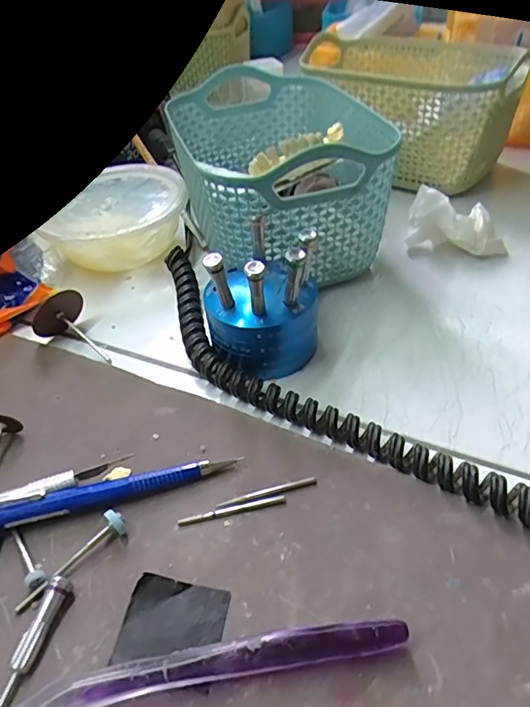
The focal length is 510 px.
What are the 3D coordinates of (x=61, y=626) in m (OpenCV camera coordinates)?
(-0.072, 0.097, 0.179)

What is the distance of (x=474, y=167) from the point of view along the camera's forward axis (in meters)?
0.376

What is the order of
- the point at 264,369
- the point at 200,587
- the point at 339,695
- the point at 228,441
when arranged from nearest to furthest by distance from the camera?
the point at 339,695 < the point at 200,587 < the point at 228,441 < the point at 264,369

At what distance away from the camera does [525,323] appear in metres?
0.286

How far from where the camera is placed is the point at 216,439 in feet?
0.765

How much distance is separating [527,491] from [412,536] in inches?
1.83

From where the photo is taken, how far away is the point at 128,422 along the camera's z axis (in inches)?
9.72

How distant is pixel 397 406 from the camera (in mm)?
246

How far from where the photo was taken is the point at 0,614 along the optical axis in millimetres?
184

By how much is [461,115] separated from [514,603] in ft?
0.996

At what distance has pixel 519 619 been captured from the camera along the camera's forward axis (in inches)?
6.73

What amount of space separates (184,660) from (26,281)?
25.4cm

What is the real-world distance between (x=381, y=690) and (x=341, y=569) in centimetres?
3.9

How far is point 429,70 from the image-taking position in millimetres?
441

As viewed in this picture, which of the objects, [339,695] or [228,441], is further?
[228,441]

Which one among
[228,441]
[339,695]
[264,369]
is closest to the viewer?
[339,695]

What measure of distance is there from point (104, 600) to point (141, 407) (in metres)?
0.093

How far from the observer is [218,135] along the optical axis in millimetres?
386

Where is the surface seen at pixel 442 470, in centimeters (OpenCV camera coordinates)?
(7.2, 4.7, 20.5)

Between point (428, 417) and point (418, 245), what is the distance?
0.151 m

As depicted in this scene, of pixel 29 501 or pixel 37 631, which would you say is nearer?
pixel 37 631

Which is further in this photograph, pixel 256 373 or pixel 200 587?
pixel 256 373

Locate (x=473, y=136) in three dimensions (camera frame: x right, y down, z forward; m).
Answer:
(0.147, -0.152, 0.355)
